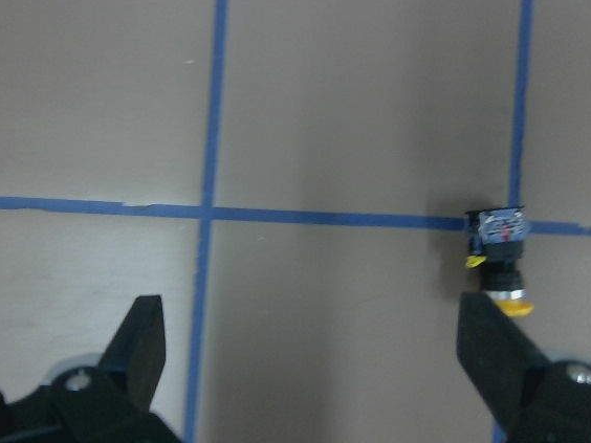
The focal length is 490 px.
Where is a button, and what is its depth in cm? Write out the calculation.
Location: (497, 255)
Edge pixels: (466, 264), (517, 261)
Apparent span = √((517 - 466)² + (264 - 261)²) = 51 px
Real span ≈ 3.7 cm
Depth = focal length · real span / apparent span = 490 · 3.7 / 51 = 35.5 cm
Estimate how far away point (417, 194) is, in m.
0.382
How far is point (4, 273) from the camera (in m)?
0.371
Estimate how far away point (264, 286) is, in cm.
37.7
